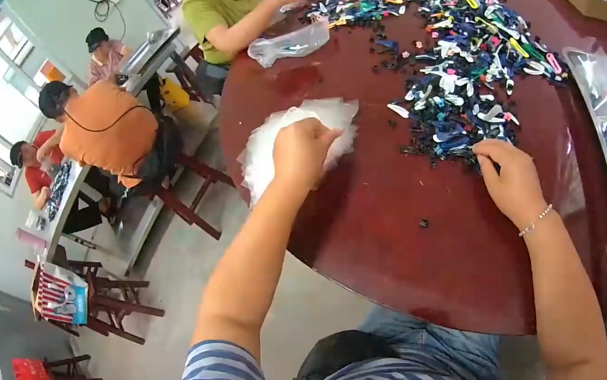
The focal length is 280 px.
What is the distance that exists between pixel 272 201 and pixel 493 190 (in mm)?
283

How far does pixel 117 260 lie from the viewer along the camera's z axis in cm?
173.1

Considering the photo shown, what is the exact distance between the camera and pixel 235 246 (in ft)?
1.097

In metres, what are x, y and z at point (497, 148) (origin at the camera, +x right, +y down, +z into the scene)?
(0.247, -0.059, 0.301)

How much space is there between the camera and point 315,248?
0.405 metres

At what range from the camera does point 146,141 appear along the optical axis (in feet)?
3.548

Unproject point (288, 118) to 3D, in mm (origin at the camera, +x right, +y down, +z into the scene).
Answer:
(-31, -138, 538)

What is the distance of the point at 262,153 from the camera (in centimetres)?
51.9

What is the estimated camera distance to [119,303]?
1525 millimetres

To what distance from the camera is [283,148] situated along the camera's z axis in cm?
38.3

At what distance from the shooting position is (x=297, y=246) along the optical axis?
41.9cm

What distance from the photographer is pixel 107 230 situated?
6.171 ft

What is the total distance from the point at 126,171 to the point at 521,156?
1284 millimetres

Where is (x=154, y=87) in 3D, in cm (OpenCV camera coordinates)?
(-130.2, -89.3, 207.9)
